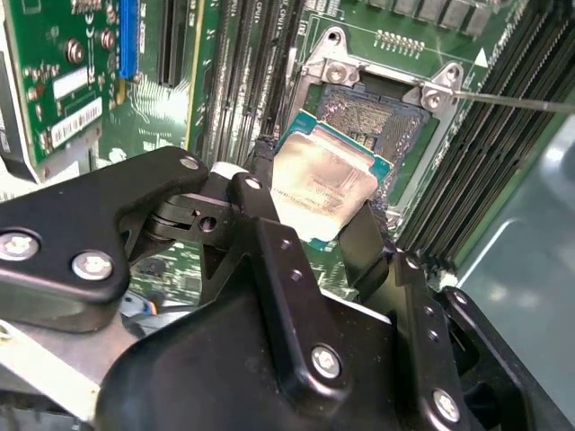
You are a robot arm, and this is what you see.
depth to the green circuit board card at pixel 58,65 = 110mm
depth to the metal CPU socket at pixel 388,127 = 172mm
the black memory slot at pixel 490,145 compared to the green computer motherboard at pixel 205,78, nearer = the green computer motherboard
